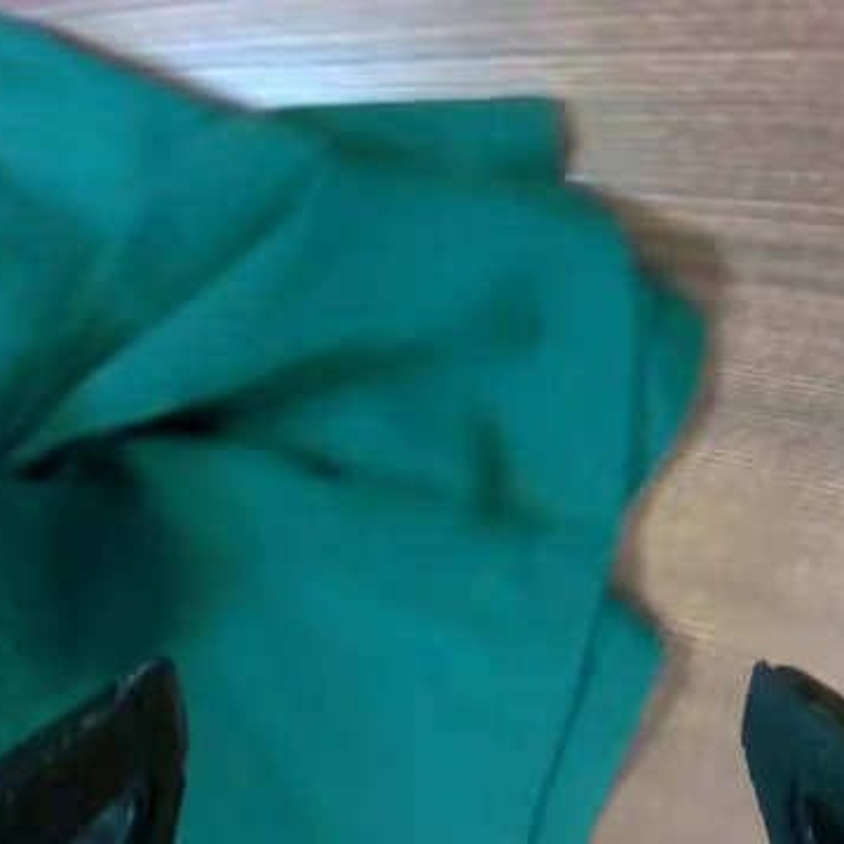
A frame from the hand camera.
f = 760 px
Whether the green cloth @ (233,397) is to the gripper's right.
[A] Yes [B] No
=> B
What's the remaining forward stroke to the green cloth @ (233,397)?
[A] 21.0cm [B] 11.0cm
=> A
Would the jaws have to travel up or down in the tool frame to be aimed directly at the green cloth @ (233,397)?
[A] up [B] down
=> B
